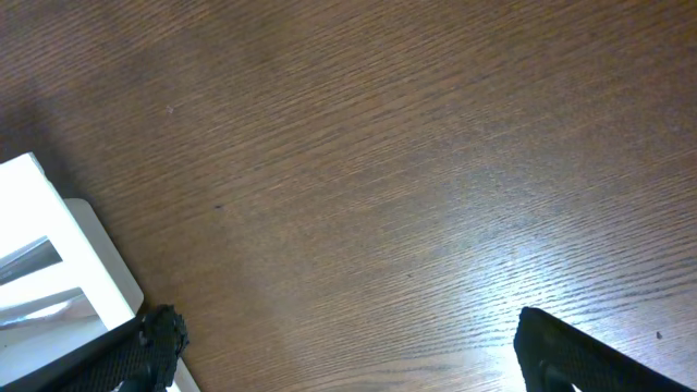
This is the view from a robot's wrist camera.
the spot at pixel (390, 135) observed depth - 21.6 centimetres.
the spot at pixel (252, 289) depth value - 24.3 centimetres.
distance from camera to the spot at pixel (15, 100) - 21.7 centimetres.
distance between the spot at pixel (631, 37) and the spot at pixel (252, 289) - 27.8 centimetres.
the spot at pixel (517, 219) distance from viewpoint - 22.7 centimetres.
